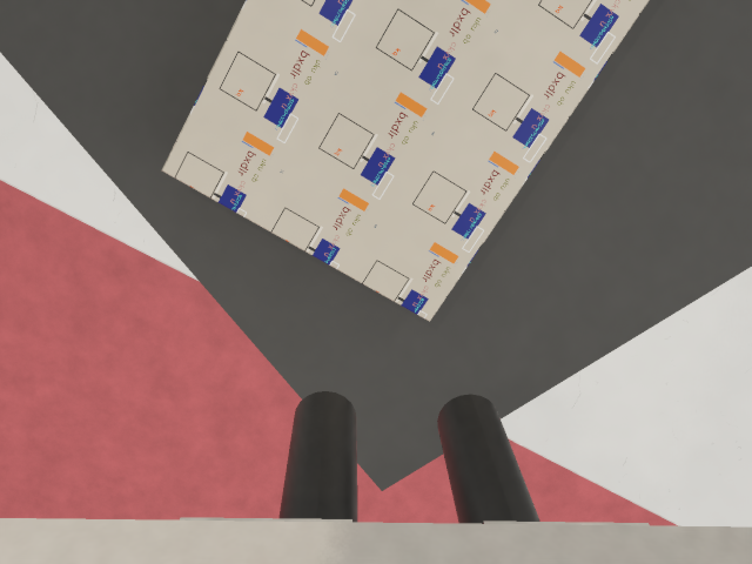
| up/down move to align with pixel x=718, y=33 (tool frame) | up: 6.6 cm |
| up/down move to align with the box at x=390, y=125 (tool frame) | up: 2.0 cm |
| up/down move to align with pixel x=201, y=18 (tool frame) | up: 7.4 cm |
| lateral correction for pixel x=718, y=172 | right |
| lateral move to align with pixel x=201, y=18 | left: 9.4 cm |
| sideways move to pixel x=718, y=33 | right: 20.8 cm |
